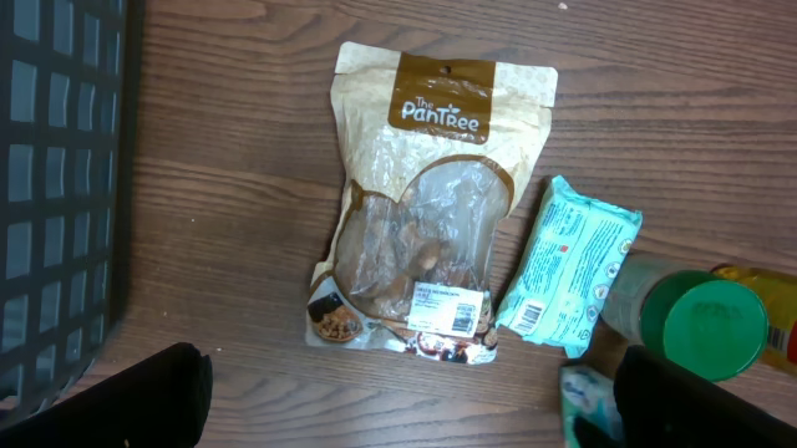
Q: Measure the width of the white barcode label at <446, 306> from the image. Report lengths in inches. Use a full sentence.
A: Width-wise, the white barcode label at <446, 306> comes in at 1.9 in.
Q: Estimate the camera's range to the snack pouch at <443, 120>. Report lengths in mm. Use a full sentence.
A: Looking through the camera, the snack pouch at <443, 120> is about 275 mm away.
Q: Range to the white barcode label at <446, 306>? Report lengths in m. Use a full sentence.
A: Along the camera's viewing axis, the white barcode label at <446, 306> is 0.285 m out.
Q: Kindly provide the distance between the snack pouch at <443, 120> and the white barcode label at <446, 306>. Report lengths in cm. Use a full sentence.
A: Going straight from the snack pouch at <443, 120> to the white barcode label at <446, 306> covers 12.9 cm.
